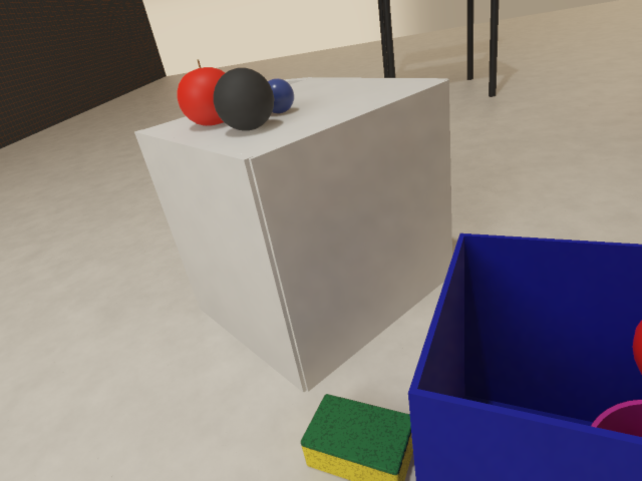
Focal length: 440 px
Would you say the sponge located at (x=358, y=441) sits under 800mm away from the camera? Answer yes or no.

yes

At what distance from the camera does pixel (x=155, y=243) appear? Roughly is fine. Tell me briefly.

The distance between the lens and pixel (x=155, y=243) is 1030mm.

i need the depth for the ball located at (x=281, y=95)
Roughly is fine. Use a full sentence.

The range from the camera to the ball located at (x=281, y=95) is 540mm.

From the ball located at (x=281, y=95), how far is pixel (x=456, y=172)? Roughly is fine. Tell me briefly.

Straight-line distance, the ball located at (x=281, y=95) to pixel (x=456, y=172): 690mm.

Which is farther out, pixel (x=458, y=95) or pixel (x=336, y=448)? Use a full sentence.

Between pixel (x=458, y=95) and pixel (x=336, y=448), the greater distance from the camera belongs to pixel (x=458, y=95).

Find the depth of pixel (x=403, y=307). Roughly is fine. Tell me briefly.

Pixel (x=403, y=307) has a depth from the camera of 659mm.

I'm wondering how far pixel (x=336, y=448) is from the sponge located at (x=358, y=441). Roughly is fine. Use a full sentence.

As the crow flies, the sponge located at (x=358, y=441) to pixel (x=336, y=448) is 23mm.

I'd like to know which is nearer the camera: pixel (x=178, y=398) or pixel (x=48, y=149). Use a full sentence.

When pixel (x=178, y=398) and pixel (x=48, y=149) are compared by distance to the camera, the closer is pixel (x=178, y=398).

